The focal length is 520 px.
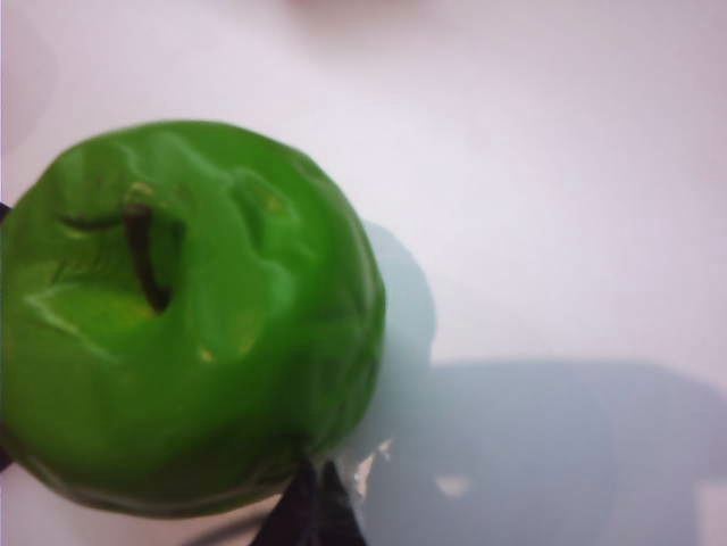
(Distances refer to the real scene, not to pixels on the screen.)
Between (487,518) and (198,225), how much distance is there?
99 mm

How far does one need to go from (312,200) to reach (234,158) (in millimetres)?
16

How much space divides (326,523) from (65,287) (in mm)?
60

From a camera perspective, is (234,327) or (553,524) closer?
(234,327)

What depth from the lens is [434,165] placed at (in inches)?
6.36

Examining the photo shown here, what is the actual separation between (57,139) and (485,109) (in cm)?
15.0

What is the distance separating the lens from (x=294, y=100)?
0.580 feet

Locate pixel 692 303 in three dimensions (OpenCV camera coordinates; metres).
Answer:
(0.086, 0.008, 0.138)

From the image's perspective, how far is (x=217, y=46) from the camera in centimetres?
18.9

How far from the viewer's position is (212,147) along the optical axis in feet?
0.303

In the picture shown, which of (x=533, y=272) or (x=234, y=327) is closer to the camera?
(x=234, y=327)

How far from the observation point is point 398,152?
16.5 centimetres

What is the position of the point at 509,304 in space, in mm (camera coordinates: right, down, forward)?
(39, 9, 144)

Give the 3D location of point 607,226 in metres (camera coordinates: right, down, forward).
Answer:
(0.067, -0.013, 0.148)

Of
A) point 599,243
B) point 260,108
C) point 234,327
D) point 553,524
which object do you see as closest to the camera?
point 234,327

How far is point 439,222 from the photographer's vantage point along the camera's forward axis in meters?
0.155

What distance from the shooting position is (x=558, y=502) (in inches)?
5.01

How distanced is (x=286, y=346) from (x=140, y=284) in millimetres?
30

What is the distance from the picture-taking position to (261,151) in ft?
0.312

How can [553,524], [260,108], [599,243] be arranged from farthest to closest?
[260,108] → [599,243] → [553,524]

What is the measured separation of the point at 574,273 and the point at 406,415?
6.1 cm

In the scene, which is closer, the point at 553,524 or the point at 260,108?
the point at 553,524

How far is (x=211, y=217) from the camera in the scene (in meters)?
0.085
